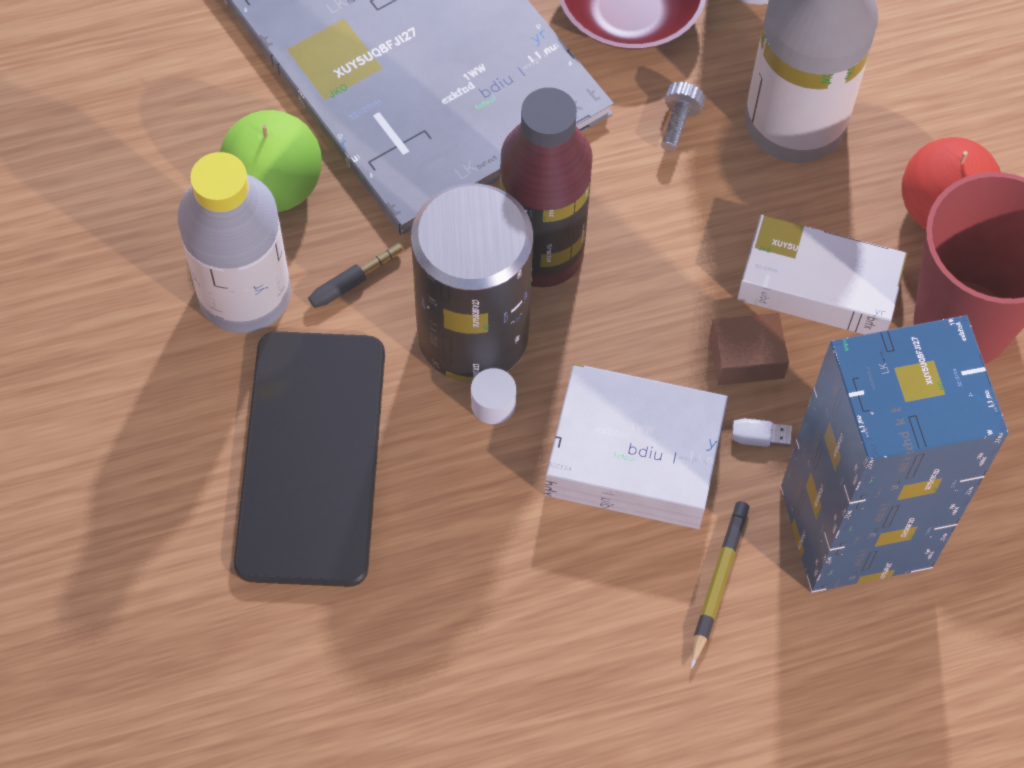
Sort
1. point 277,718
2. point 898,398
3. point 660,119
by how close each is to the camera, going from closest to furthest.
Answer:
1. point 898,398
2. point 277,718
3. point 660,119

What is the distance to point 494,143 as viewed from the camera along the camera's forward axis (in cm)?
124.3

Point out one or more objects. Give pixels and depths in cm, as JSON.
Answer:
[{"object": "phone", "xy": [311, 460], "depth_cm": 115.3}, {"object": "cap", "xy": [493, 396], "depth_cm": 115.8}]

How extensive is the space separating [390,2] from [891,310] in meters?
0.376

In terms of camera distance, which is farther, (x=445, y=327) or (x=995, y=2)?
(x=995, y=2)

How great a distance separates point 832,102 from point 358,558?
0.388m

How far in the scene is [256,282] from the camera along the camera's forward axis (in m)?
1.149

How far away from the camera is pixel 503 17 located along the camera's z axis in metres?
1.284

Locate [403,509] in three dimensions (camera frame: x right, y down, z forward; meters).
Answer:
(-0.062, 0.071, 1.149)

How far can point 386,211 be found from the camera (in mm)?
1227

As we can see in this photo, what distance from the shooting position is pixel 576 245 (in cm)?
118.5

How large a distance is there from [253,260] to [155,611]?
20.2 cm

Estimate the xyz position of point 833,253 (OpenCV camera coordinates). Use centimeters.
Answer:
(19.0, -7.7, 119.7)

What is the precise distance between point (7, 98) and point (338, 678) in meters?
0.437

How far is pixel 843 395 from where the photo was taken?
98.6 centimetres

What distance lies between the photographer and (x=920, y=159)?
1.202 m

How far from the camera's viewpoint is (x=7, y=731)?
1090 mm

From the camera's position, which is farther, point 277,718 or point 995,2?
point 995,2
